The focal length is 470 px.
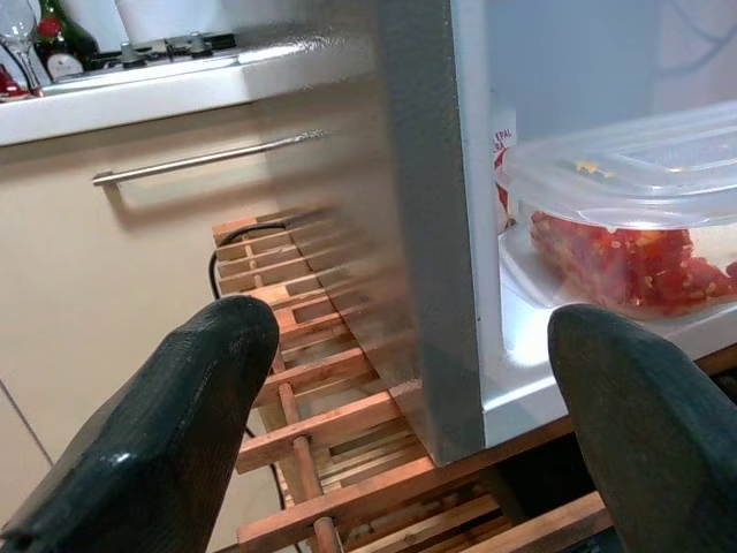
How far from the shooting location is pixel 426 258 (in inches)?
5.93

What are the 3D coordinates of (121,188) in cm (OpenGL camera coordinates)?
(-27.9, 9.9, -51.2)

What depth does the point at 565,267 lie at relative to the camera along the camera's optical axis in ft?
0.764

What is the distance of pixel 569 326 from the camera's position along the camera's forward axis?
0.089m

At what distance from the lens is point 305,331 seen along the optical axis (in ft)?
1.041

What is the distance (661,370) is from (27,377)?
68.7 centimetres

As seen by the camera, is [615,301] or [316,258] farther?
[316,258]

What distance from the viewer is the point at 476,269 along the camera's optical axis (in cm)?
16.0

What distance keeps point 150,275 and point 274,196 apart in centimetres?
17.6

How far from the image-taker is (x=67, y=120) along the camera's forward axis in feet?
1.535

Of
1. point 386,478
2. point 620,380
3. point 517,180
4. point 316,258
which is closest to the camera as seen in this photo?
point 620,380

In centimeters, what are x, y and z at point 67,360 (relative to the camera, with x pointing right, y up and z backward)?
(-37.6, -10.0, -56.8)

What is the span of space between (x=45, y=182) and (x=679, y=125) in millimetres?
568

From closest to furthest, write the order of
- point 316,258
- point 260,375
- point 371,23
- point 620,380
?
point 620,380 < point 260,375 < point 371,23 < point 316,258

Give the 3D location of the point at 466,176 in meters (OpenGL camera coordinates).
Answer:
(0.029, 0.031, -0.144)

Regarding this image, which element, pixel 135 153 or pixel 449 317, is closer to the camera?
pixel 449 317

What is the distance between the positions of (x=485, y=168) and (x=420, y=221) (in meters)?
0.026

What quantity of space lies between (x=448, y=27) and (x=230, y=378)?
0.106 meters

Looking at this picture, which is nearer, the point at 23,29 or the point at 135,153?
the point at 135,153

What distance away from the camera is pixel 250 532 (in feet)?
0.602

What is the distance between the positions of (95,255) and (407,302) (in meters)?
0.496

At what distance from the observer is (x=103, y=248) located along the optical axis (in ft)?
1.738

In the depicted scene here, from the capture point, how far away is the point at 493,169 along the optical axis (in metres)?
0.148
